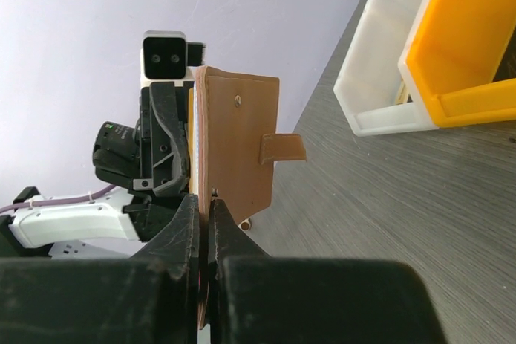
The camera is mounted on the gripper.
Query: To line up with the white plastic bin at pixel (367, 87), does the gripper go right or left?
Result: Right
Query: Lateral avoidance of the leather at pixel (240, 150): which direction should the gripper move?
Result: Left
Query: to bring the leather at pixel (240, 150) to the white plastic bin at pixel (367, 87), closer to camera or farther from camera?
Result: Farther
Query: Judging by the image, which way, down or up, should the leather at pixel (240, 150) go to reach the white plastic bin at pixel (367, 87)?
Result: Up
